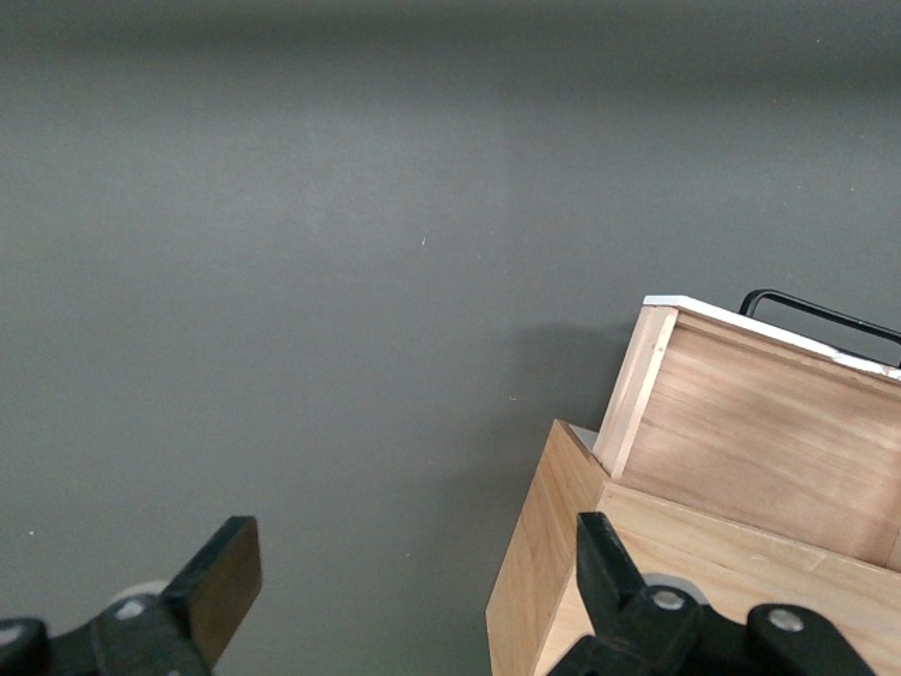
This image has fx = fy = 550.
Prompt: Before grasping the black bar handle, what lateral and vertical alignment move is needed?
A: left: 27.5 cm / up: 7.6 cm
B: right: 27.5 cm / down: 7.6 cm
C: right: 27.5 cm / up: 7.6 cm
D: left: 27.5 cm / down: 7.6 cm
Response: C

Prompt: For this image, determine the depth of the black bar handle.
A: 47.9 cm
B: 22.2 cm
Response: A

